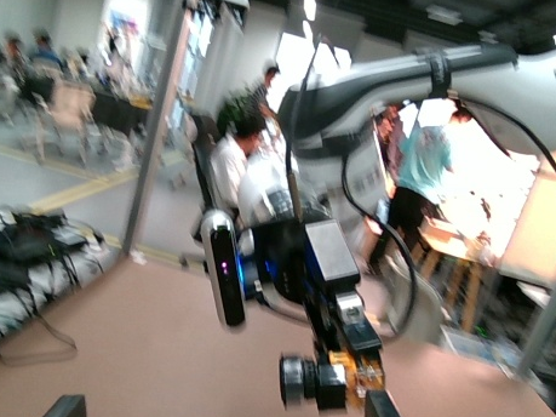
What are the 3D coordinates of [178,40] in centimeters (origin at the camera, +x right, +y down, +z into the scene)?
(-25.4, -42.8, 119.9)

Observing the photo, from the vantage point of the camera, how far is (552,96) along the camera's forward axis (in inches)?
18.85

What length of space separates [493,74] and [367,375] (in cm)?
32.6

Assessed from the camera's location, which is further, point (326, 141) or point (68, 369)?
point (68, 369)

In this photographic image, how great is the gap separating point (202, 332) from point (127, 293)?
0.225m

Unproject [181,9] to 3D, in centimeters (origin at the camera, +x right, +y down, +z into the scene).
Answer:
(-25.0, -51.3, 121.1)

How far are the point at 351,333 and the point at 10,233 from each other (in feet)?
3.354

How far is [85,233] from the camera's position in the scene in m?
1.340

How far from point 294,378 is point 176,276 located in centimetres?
101.4

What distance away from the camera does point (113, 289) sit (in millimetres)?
1129

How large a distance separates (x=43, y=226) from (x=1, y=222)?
0.355 ft

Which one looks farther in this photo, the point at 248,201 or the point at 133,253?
the point at 133,253

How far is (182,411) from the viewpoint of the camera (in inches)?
30.43

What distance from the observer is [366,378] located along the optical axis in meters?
0.342

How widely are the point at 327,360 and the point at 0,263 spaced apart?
0.936 m

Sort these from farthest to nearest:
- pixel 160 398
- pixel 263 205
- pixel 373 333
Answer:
pixel 160 398, pixel 263 205, pixel 373 333

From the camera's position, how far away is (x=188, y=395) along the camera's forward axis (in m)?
0.818

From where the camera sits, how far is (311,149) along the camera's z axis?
19.57 inches

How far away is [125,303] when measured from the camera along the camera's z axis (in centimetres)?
108.0

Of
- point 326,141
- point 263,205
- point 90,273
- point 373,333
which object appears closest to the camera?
point 373,333

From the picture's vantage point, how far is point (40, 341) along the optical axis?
84.4cm

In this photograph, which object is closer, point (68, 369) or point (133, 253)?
point (68, 369)

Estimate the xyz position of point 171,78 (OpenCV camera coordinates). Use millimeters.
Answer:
(-279, -340, 1226)
